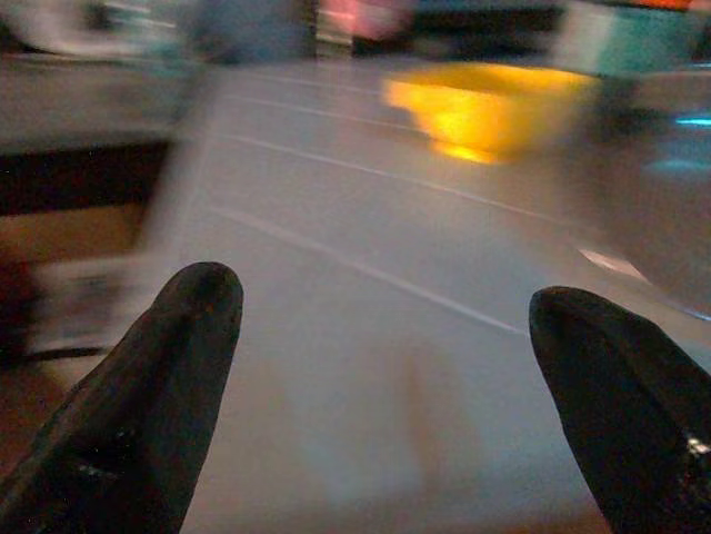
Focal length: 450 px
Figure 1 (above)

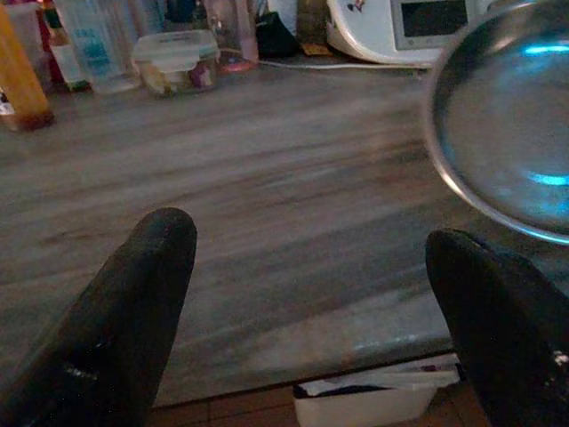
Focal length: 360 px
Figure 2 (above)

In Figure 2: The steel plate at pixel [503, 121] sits 20.5cm from the camera.
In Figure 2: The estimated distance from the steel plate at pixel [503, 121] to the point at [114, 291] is 21.8cm.
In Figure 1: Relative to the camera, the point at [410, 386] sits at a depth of 16.9cm.
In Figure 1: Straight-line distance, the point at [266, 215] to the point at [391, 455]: 18.1cm.
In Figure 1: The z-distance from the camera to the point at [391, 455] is 14.6cm.
